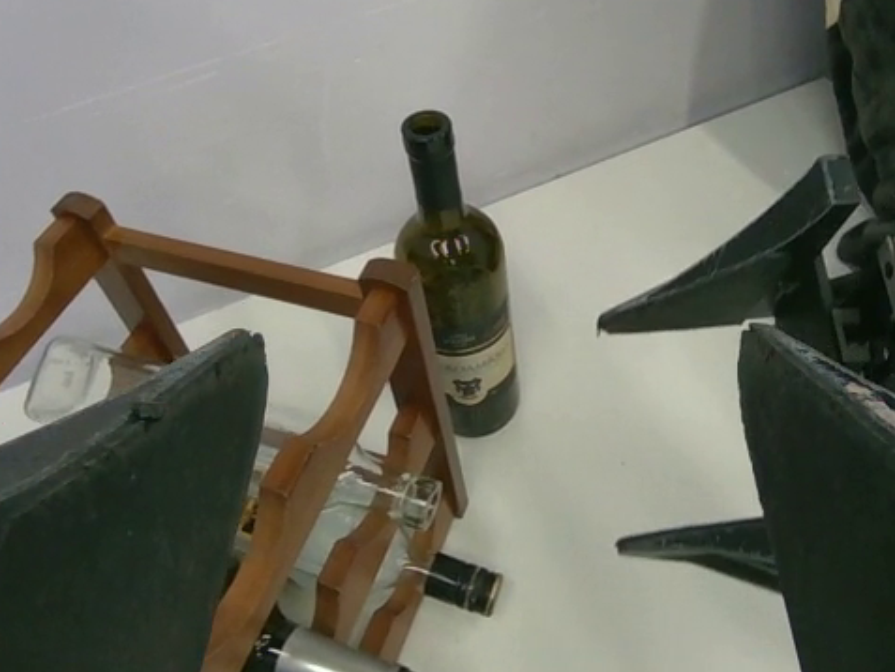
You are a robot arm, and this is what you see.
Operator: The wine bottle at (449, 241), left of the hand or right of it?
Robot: left
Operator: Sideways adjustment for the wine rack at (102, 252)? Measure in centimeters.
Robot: 24.2cm to the left
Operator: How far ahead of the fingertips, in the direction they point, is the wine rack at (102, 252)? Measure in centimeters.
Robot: 22.6cm
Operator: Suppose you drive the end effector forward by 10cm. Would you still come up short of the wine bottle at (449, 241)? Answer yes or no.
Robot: yes
